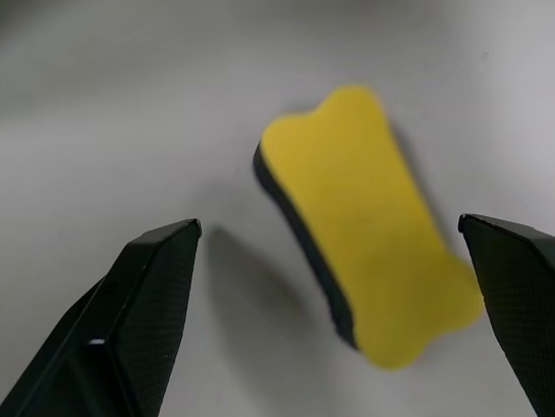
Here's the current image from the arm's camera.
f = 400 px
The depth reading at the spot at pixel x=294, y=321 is 10.8 cm.
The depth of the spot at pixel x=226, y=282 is 10.7 cm.
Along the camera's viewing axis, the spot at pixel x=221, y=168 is 10.7 cm out.
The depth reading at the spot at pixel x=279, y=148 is 10.1 cm.
